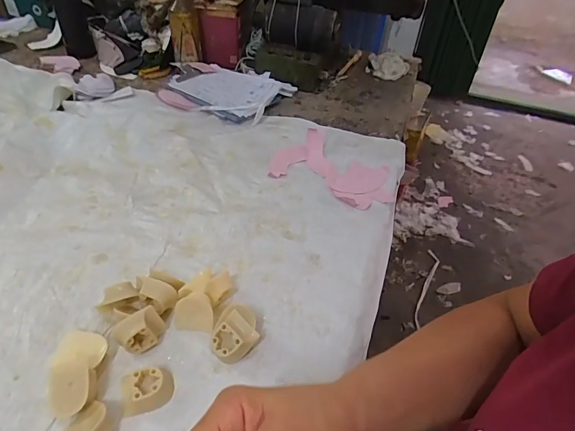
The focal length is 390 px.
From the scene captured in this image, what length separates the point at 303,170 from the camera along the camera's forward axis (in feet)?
2.173

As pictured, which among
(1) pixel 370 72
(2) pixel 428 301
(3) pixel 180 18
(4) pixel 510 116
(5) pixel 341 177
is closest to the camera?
(5) pixel 341 177

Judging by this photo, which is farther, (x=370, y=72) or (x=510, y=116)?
(x=510, y=116)

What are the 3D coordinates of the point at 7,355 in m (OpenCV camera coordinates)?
(-0.284, 0.142, 0.391)

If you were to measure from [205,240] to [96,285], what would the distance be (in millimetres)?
144

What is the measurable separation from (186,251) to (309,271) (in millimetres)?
166

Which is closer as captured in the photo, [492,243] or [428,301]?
[428,301]

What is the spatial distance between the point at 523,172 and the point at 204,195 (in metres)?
1.935

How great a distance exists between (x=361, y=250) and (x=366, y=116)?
1.262 feet

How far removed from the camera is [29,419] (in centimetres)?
35.4

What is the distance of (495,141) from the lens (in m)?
2.230

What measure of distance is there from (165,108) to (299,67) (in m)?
0.309

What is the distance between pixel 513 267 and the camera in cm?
149.5

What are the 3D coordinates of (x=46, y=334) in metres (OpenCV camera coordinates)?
(-0.259, 0.128, 0.415)

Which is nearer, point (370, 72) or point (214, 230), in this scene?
point (214, 230)

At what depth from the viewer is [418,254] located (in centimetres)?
150.0

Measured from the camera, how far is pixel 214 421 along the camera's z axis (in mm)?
210

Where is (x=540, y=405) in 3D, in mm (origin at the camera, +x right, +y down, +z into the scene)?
(135, 101, 205)

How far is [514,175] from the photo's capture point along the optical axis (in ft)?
6.364

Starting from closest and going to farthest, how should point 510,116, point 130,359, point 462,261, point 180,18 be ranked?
point 130,359, point 180,18, point 462,261, point 510,116

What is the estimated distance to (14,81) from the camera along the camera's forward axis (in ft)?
2.671

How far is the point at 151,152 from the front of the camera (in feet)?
2.153

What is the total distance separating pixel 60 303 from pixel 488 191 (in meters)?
1.846
